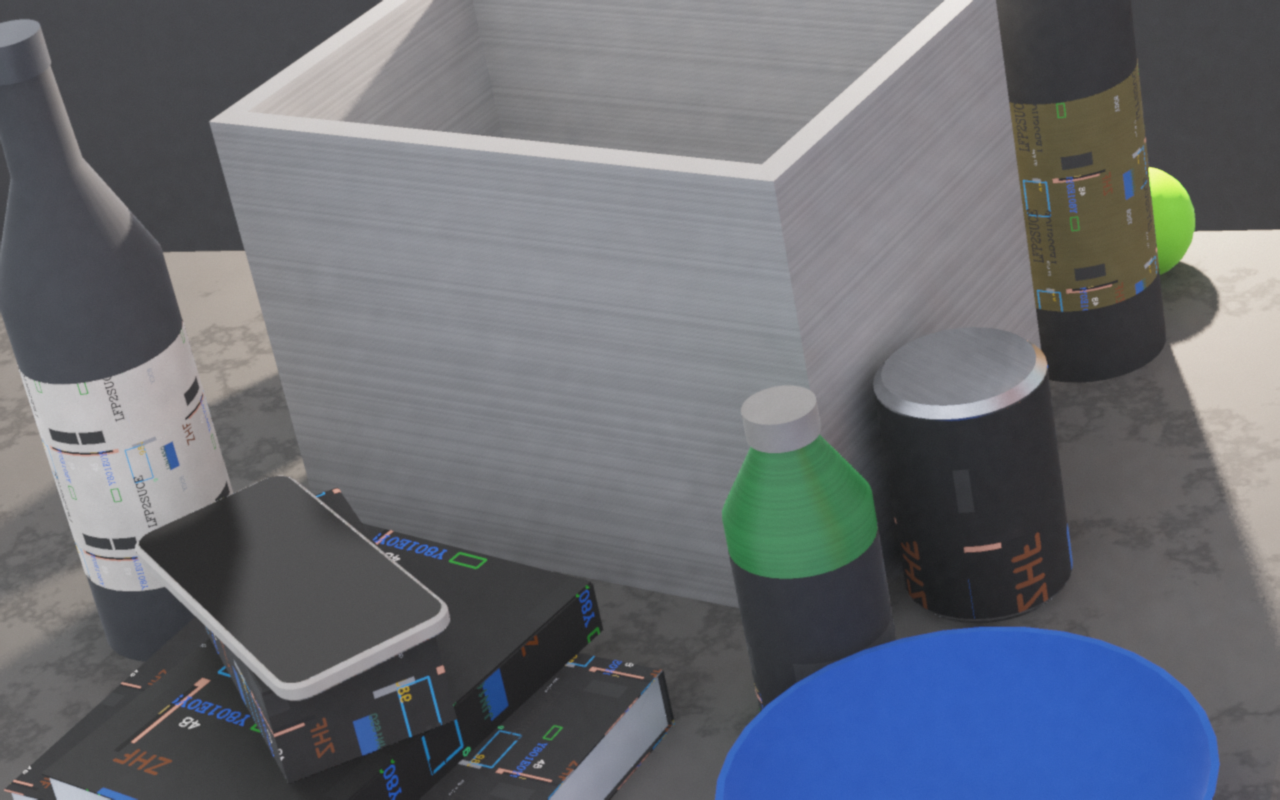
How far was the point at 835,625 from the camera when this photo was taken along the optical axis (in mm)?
1174

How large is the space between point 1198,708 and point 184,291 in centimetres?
78.4

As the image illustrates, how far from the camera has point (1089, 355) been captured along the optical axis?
4.675 feet

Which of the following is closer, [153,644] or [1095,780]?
[1095,780]

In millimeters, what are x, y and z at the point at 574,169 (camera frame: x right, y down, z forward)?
(-27, -97, 1234)

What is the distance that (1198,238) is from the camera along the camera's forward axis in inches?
60.62

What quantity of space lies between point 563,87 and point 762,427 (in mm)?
373

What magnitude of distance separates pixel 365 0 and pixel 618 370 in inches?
118.97

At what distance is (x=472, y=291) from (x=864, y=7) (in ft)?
0.737

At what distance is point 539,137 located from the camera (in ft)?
4.909

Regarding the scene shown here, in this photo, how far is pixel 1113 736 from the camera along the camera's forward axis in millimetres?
1149

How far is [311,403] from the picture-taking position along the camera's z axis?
140.3 cm

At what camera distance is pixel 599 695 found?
1225 millimetres

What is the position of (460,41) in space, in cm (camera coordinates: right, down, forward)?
(-9.0, -17.9, 146.9)

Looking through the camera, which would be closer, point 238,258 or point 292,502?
point 292,502

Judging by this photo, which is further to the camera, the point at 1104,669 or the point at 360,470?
the point at 360,470

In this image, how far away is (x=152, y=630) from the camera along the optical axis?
135.5 cm
